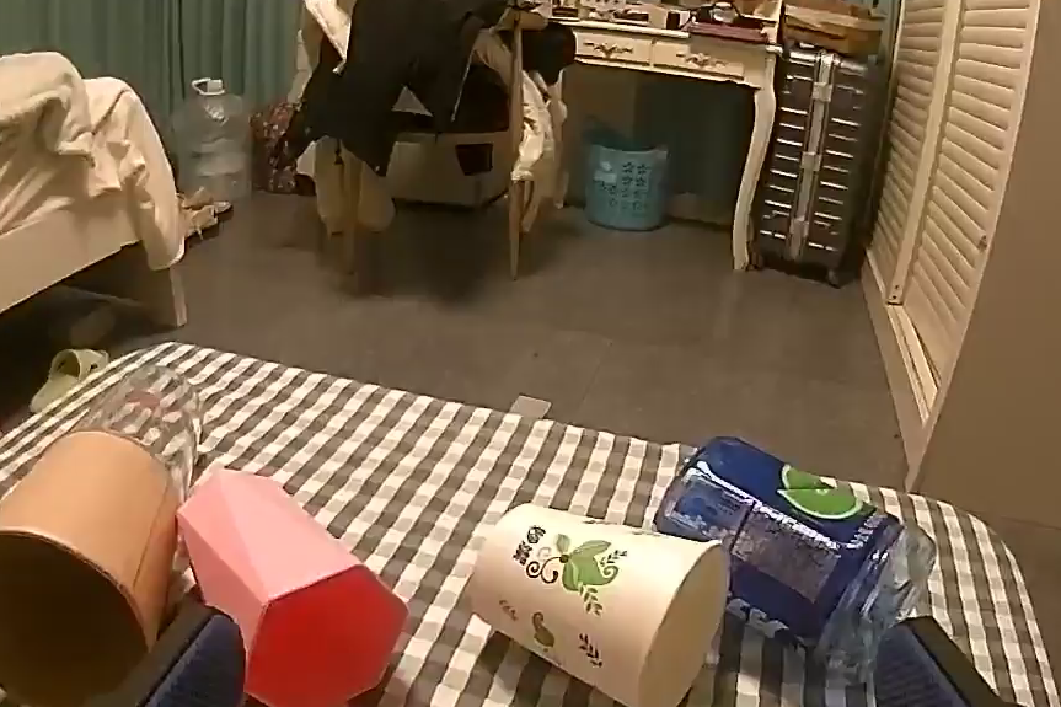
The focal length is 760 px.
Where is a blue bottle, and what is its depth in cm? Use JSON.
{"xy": [825, 572], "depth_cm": 27.0}
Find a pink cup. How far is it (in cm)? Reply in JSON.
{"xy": [320, 622], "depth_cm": 23.9}
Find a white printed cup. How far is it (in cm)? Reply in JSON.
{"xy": [621, 605], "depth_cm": 24.6}
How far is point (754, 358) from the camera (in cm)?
177.5
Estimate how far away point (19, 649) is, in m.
0.231
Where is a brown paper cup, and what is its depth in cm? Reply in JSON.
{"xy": [54, 594], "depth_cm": 25.8}
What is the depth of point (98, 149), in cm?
125.6
